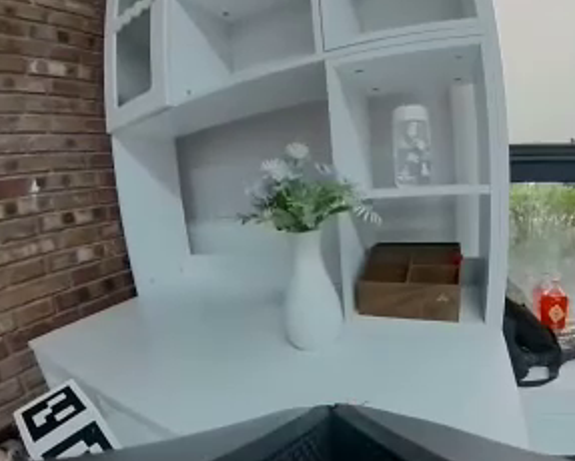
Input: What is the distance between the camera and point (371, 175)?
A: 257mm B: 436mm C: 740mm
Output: C
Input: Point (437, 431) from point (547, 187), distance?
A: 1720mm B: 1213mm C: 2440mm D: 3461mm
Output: B
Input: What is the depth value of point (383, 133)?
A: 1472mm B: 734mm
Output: B
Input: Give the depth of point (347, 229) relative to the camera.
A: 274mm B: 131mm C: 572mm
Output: C
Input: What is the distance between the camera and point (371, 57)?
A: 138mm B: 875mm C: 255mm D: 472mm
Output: D
